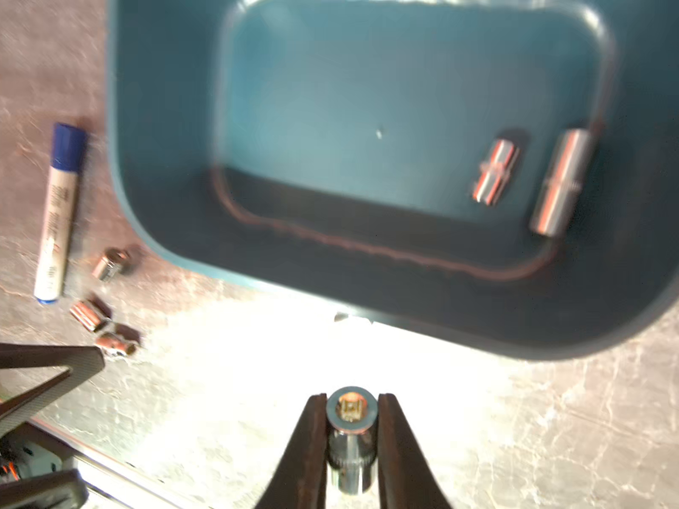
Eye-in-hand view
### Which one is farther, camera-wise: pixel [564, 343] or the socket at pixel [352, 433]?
Pixel [564, 343]

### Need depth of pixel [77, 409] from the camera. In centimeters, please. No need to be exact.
29 cm

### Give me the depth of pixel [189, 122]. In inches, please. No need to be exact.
7 in

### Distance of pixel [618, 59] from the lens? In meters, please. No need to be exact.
0.13 m

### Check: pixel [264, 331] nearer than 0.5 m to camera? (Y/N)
Y

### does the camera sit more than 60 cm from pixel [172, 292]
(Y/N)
N

